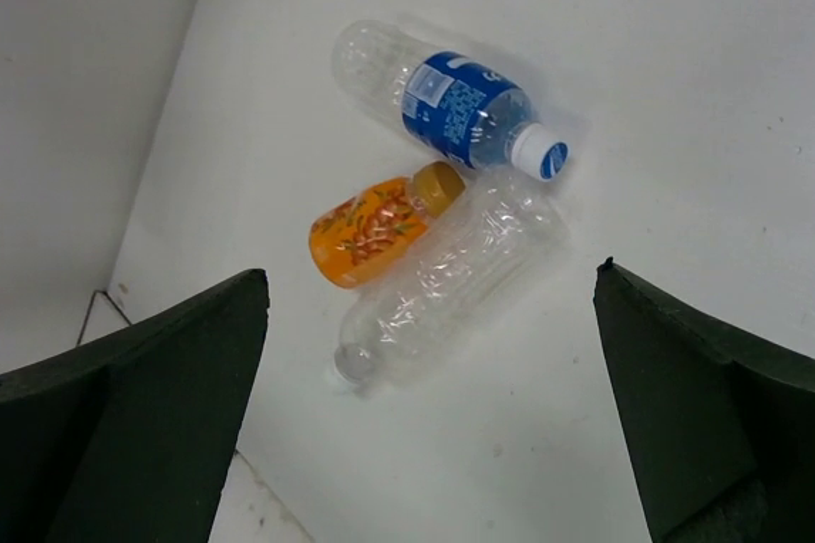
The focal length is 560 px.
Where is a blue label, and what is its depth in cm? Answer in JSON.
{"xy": [450, 88], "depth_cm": 35.7}
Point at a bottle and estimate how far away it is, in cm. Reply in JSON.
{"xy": [421, 88], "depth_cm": 37.2}
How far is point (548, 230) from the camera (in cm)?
36.6
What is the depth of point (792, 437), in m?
0.06
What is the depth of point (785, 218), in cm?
28.4
